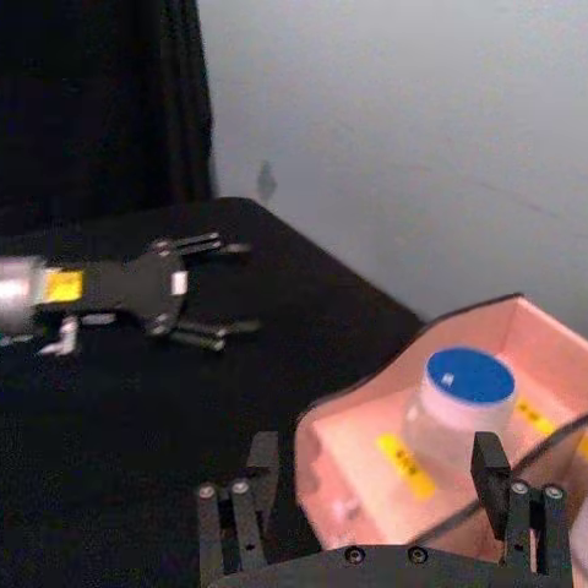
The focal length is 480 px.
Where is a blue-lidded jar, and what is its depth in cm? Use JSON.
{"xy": [467, 395], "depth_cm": 25.2}
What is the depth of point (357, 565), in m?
0.101
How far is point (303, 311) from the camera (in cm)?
57.6
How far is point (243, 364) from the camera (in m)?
0.489
